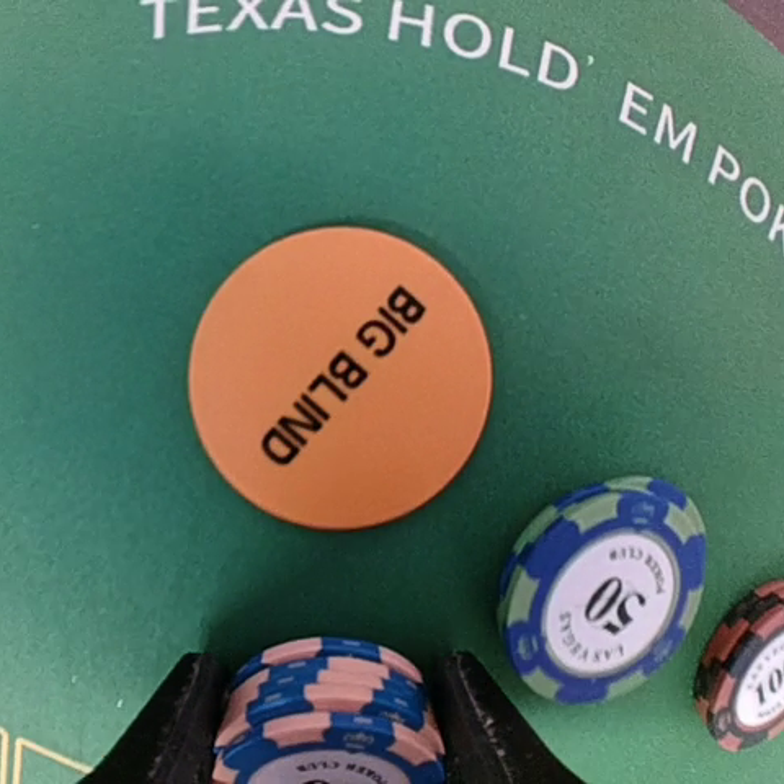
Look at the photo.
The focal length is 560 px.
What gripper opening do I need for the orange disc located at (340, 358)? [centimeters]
It measures about 4.9 centimeters.

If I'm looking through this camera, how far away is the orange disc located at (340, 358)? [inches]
Somewhere near 3.5 inches.

